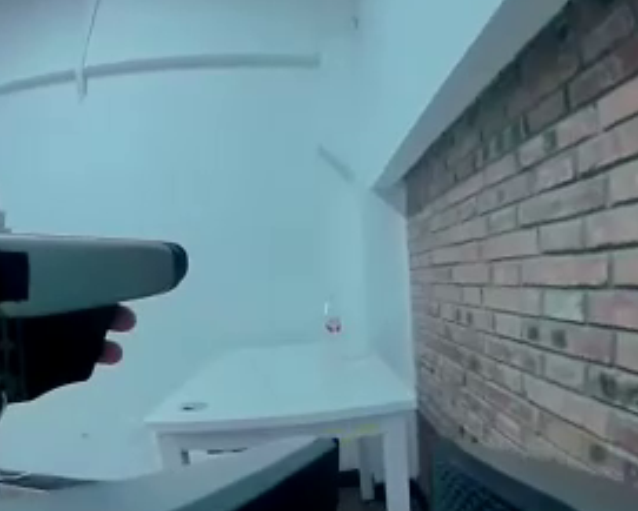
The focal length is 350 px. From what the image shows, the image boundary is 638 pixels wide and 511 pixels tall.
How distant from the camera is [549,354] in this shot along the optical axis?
1.735 feet

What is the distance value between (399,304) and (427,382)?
350 millimetres

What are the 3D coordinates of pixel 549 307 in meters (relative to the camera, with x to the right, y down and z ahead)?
(0.400, 0.091, 0.532)

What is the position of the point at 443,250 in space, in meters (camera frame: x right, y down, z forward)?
(0.382, -0.017, 1.046)

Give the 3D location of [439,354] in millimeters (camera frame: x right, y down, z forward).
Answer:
(393, 332, 1105)

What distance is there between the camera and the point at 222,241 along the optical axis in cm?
154.9

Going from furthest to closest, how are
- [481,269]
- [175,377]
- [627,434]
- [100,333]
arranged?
1. [175,377]
2. [481,269]
3. [627,434]
4. [100,333]

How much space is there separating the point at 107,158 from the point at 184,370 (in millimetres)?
1023

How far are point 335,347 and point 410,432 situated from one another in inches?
25.33

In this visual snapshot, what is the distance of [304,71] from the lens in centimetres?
161.2

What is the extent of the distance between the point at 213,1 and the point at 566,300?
2.025 m

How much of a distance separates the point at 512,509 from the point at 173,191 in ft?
5.543

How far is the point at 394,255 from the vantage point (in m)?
1.465

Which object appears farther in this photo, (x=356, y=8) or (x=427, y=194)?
(x=356, y=8)

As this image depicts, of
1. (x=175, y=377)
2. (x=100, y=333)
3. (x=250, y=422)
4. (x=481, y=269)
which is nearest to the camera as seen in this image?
(x=100, y=333)

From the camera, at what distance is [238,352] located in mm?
1425

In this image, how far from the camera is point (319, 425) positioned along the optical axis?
2.318ft

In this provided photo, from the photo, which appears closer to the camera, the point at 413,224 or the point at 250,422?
the point at 250,422

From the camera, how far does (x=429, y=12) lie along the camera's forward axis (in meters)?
0.685

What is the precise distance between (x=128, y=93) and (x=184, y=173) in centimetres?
52.9

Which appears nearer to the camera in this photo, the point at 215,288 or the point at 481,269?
the point at 481,269

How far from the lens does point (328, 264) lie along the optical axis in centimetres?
154.5

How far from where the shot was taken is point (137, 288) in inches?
6.10
